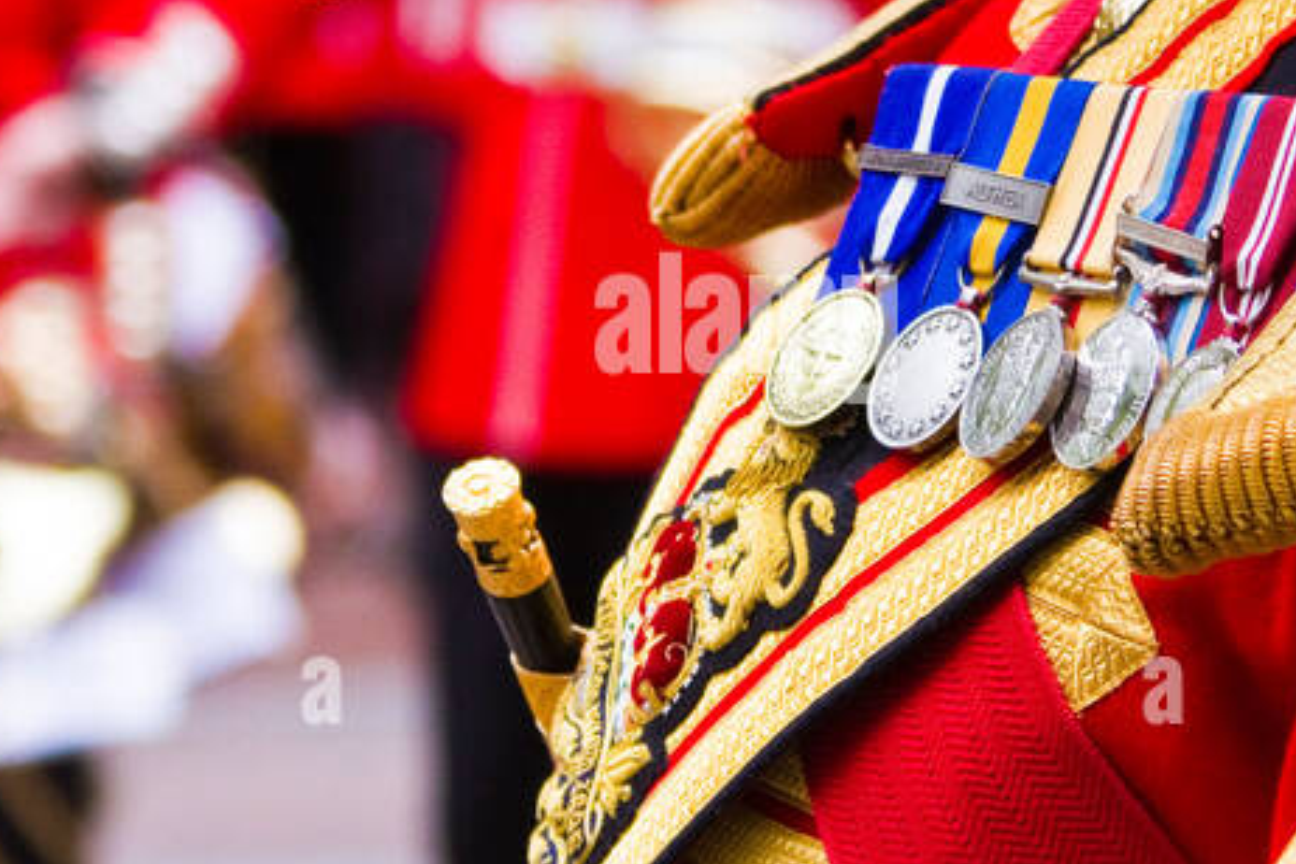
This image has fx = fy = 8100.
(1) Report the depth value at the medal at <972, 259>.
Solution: Depth: 183.7 centimeters.
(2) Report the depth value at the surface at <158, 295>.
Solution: Depth: 466.4 centimeters.
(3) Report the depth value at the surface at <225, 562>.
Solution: Depth: 421.2 centimeters.
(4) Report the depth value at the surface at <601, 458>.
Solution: Depth: 358.1 centimeters.
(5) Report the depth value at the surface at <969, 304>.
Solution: Depth: 182.9 centimeters.
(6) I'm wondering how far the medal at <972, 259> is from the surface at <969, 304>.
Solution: Estimated: 1.3 centimeters.
